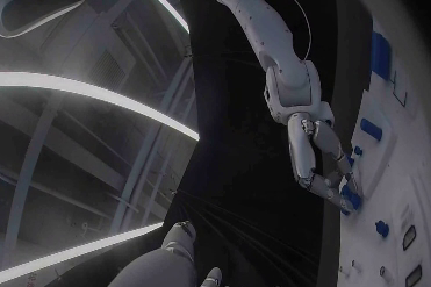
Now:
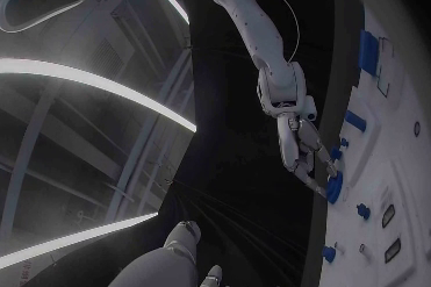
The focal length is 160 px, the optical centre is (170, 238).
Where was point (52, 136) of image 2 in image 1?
[56, 148]
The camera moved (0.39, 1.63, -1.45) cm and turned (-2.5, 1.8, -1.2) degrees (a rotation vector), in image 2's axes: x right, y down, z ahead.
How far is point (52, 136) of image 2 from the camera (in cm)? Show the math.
In image 1: (56, 148)
Lens distortion: too large to triangulate
Depth by eye ~ 157.2 cm
